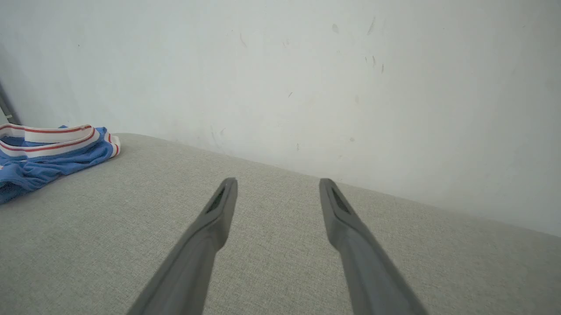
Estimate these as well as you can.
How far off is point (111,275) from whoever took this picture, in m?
0.217
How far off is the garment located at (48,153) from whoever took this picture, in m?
0.365
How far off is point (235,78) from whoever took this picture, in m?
0.520
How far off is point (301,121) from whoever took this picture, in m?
0.507
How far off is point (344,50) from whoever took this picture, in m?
0.403
